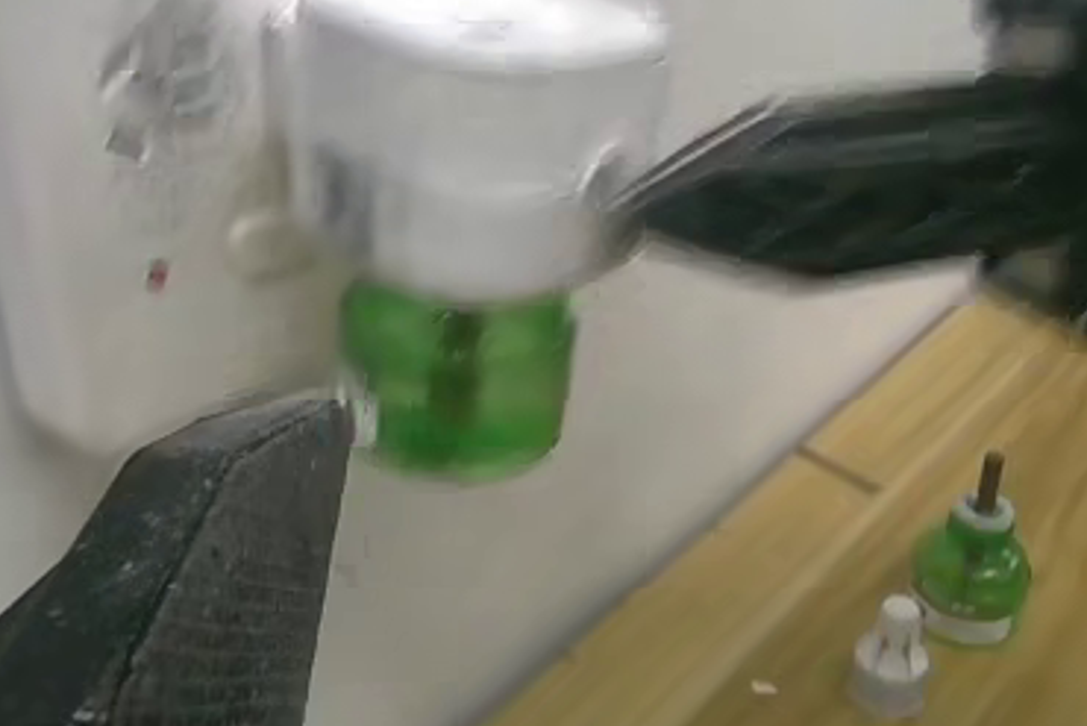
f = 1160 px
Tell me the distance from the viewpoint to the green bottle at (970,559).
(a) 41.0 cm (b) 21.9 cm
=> (a)
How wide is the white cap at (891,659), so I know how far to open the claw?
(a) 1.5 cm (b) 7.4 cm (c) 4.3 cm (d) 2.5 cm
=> (d)
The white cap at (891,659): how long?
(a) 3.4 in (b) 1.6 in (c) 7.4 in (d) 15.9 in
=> (b)
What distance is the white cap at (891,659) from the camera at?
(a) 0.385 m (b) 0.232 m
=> (a)
